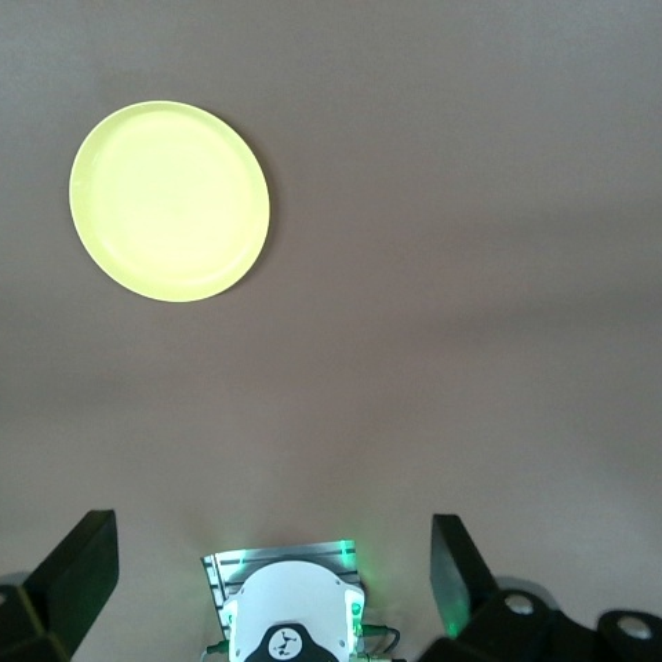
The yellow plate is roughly 186mm across.
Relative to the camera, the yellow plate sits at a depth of 504mm.
